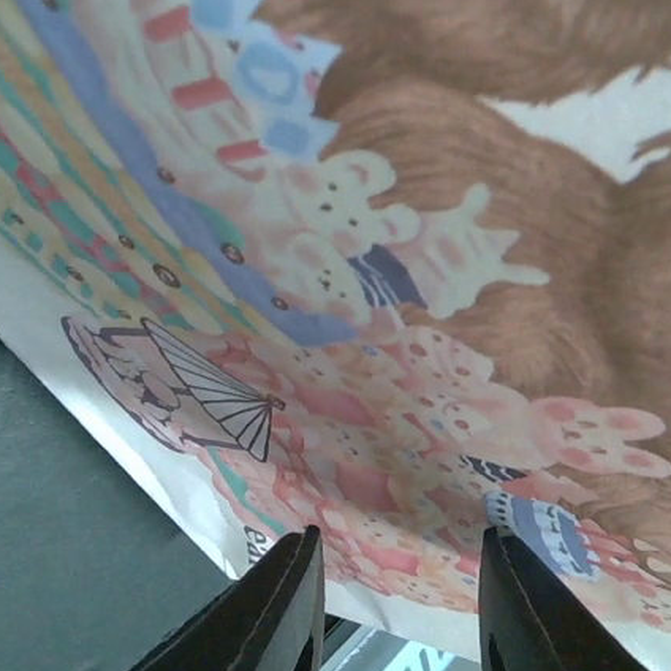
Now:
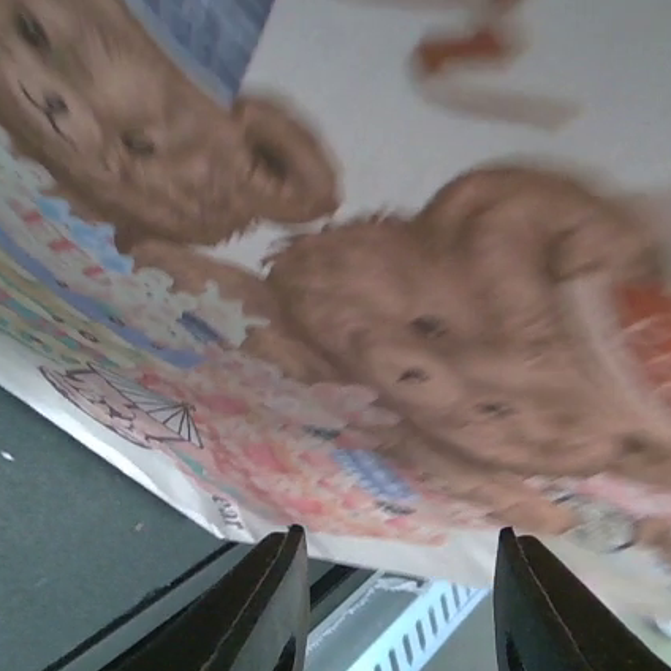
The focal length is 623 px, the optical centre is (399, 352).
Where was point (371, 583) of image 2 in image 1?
hidden
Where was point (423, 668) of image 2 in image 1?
hidden
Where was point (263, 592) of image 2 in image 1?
on the gripper
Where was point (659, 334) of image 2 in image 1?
moved
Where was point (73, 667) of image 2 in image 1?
hidden
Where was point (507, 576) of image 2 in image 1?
on the gripper
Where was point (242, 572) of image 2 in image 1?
on the gripper
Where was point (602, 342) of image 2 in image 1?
moved
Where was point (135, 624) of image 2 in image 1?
hidden
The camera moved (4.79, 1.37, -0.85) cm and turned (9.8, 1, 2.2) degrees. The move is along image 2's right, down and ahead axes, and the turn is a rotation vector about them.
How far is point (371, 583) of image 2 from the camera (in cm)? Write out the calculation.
Same point in image 1: hidden, so can't triangulate
Depth ≈ 28.5 cm
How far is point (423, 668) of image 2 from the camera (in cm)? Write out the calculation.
Same point in image 1: hidden, so can't triangulate
Depth ≈ 31.9 cm
